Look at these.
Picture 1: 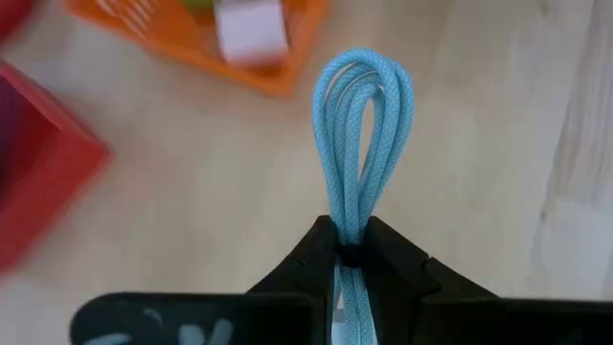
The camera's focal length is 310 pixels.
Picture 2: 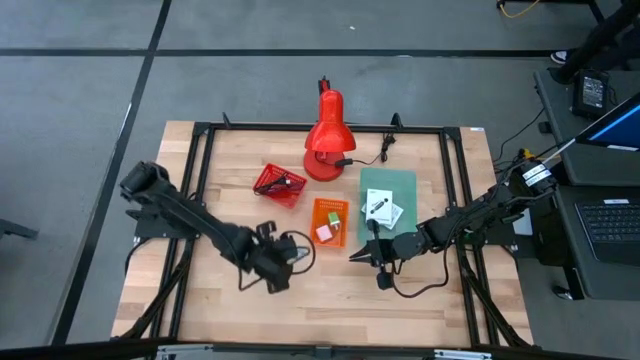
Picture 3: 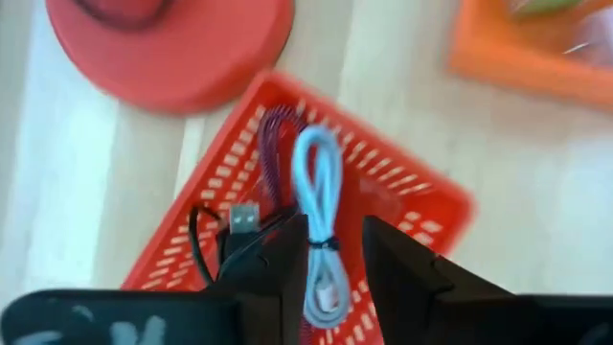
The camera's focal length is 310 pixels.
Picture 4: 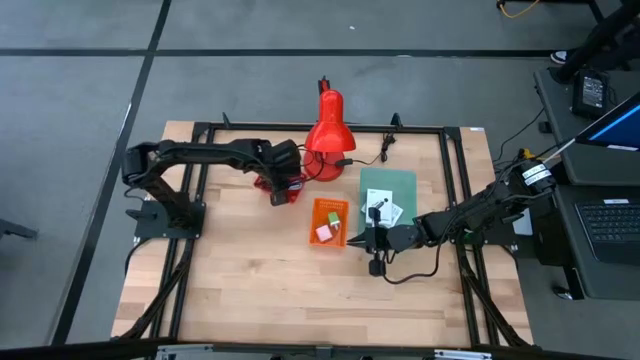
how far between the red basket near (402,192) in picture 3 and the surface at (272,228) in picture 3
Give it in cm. The distance is about 7.3 cm.
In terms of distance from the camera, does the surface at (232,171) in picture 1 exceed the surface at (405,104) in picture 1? Yes
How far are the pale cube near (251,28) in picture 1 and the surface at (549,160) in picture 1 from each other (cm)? That's roughly 21.7 cm.
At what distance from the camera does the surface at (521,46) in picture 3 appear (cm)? The camera is 17.4 cm from the surface at (521,46) in picture 3.
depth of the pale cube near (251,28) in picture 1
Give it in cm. Looks like 20.0 cm.
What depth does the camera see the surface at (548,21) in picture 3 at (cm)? It's roughly 17.4 cm from the lens.
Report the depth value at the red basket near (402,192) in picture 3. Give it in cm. 16.8 cm, roughly.
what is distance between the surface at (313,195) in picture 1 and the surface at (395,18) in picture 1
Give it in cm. Roughly 14.1 cm in a straight line.
